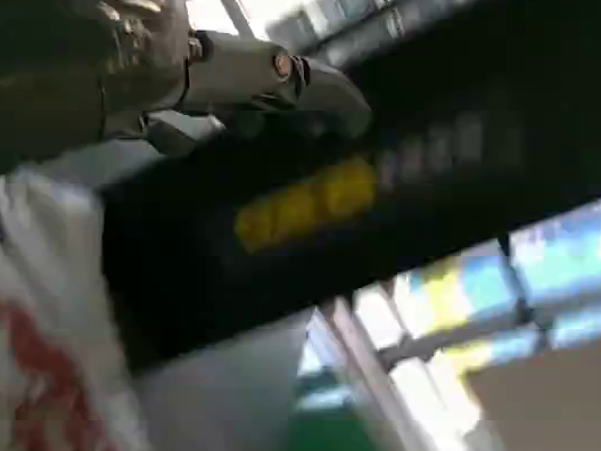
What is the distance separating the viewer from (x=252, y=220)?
31.8 cm

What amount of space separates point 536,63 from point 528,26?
19 mm

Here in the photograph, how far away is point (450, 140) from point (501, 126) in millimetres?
27

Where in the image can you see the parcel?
[23,321]

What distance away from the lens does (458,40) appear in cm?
26.0

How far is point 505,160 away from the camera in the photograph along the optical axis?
0.925 ft

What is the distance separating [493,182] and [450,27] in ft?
0.291

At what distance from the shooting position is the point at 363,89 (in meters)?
0.275

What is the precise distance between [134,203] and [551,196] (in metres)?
0.255

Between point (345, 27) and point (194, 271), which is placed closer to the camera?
point (194, 271)

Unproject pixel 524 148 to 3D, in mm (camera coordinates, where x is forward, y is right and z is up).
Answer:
(279, 121, 42)

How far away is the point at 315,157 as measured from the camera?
11.58 inches

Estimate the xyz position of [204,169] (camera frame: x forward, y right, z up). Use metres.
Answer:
(0.306, -0.062, 0.036)

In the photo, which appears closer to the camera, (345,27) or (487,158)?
(487,158)

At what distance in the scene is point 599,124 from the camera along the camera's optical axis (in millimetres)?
270

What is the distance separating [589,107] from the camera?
267 millimetres

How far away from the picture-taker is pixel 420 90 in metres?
0.272
